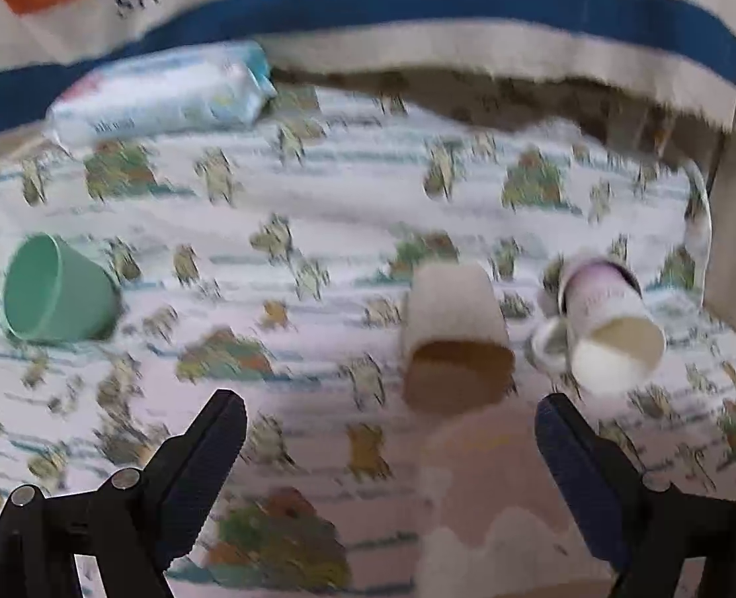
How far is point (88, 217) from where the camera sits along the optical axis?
318 millimetres

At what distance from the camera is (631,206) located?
1.330 feet

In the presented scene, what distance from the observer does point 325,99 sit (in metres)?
0.390

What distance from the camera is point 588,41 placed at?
313 mm

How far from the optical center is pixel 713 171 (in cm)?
39.0

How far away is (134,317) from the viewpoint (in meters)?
0.330

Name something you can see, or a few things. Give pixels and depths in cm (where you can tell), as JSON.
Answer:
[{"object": "pink cup", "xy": [494, 531]}, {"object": "brown paper cup", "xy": [455, 332], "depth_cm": 24.0}]

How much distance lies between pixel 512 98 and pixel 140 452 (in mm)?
548

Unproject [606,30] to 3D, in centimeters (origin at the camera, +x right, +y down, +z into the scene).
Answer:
(24.8, -28.0, 30.3)

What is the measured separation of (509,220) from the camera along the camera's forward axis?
390 mm

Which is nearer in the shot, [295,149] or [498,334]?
[498,334]

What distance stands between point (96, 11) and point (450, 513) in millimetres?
505

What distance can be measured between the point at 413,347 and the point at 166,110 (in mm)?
270

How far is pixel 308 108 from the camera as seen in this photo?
38.2cm

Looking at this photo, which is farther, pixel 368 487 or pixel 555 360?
pixel 555 360

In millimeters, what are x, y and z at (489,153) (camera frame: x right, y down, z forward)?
(112, -134, 347)

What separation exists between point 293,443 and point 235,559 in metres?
0.087

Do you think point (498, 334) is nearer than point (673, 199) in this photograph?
Yes
